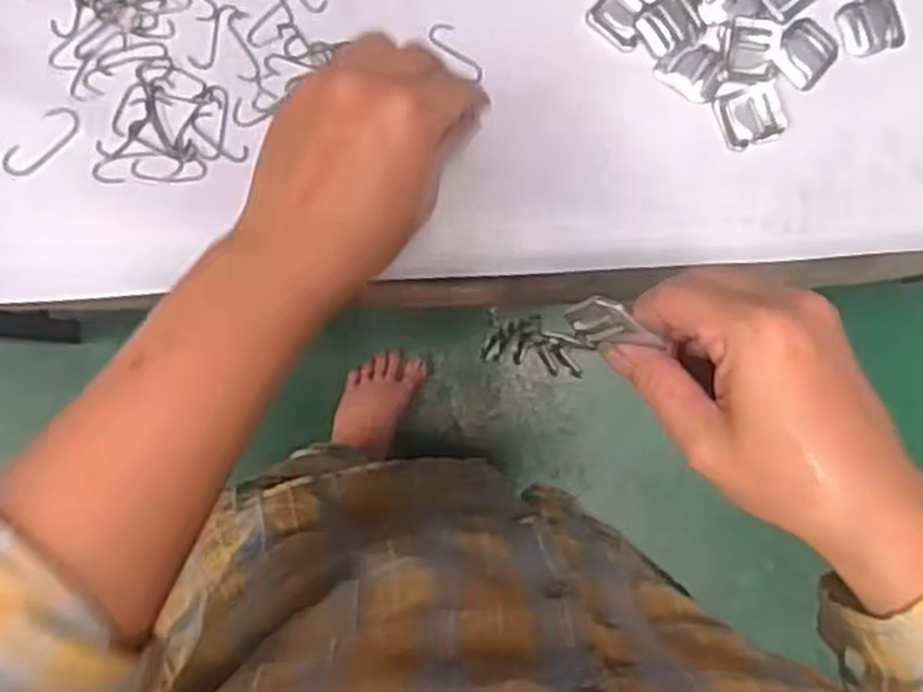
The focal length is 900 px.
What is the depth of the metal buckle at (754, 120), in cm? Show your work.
Endpoints: (717, 123), (781, 100)
True size ≈ 3.6 cm
Apparent size = √((781 − 717)² + (123 − 100)²) = 68 px
Depth = focal length × true size ÷ apparent size = 900 × 3.6 ÷ 68 = 47.6 cm
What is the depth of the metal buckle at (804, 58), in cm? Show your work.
Endpoints: (828, 33), (785, 76)
True size ≈ 3.4 cm
Apparent size = √((828 − 785)² + (76 − 33)²) = 61 px
Depth = focal length × true size ÷ apparent size = 900 × 3.4 ÷ 61 = 50.2 cm
